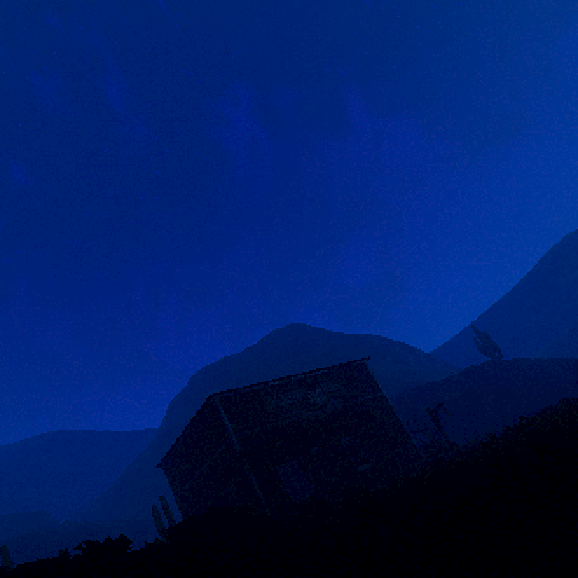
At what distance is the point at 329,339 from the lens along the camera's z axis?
76.7m

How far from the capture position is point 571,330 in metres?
81.1

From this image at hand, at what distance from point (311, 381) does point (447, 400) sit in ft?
68.9

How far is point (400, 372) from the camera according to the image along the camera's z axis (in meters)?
62.9

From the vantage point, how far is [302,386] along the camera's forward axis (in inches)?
1111

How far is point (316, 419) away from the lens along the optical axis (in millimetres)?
27267

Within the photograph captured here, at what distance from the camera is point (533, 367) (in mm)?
49129

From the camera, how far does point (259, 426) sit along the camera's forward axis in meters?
25.4

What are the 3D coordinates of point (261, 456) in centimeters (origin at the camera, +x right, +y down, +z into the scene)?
(-121, 695, 2246)

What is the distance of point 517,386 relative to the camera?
46119 millimetres

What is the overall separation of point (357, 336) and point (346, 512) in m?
59.4

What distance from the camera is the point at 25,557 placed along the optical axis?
44.1 m

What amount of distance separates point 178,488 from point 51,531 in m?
27.9

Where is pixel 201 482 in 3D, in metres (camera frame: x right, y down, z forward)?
(-4.43, 9.76, 26.91)

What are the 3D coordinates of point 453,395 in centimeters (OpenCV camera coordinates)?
(1295, 877, 4619)
